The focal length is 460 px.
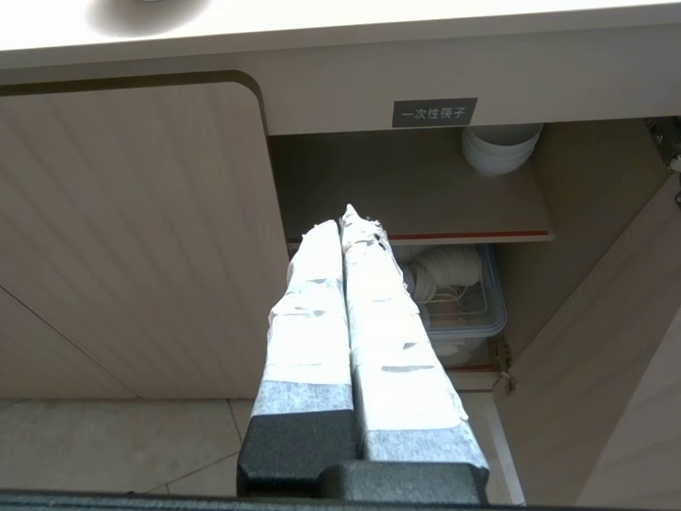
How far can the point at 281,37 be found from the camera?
311 mm

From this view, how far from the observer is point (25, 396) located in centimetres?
102.7

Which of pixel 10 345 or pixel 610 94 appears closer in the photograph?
pixel 610 94

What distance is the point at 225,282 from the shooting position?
0.583 metres

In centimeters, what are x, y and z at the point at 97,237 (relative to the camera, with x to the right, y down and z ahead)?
(-27.5, -2.1, 49.4)

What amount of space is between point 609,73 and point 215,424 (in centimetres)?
100.0

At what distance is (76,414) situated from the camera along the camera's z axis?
1.054 m

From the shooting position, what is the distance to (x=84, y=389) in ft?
3.231

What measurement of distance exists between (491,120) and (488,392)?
821 millimetres

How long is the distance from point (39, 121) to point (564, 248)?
673 millimetres

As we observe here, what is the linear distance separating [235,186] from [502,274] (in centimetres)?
64.4

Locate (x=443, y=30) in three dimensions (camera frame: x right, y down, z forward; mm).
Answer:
(69, -151, 311)

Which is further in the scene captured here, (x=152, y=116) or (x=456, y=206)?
(x=456, y=206)

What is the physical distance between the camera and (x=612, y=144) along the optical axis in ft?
1.835

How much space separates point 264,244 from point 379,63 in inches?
9.71

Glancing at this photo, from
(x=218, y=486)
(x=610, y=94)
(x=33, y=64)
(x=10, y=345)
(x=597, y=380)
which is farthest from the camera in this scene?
(x=218, y=486)

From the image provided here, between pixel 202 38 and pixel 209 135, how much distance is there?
0.286 ft

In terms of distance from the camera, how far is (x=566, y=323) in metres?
0.696

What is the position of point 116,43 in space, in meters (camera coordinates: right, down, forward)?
(-0.157, -0.149, 0.307)

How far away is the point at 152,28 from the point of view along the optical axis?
12.26 inches

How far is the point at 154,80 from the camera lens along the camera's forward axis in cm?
33.9

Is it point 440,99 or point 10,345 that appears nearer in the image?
point 440,99

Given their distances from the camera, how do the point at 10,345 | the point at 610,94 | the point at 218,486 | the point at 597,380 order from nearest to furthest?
the point at 610,94 < the point at 597,380 < the point at 10,345 < the point at 218,486
